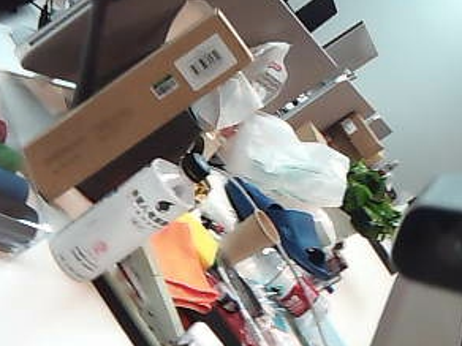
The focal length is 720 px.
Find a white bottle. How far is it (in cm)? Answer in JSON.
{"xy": [105, 234], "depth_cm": 76.6}
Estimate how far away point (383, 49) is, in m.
4.61
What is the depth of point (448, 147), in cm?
463.9
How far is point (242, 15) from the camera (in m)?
1.21
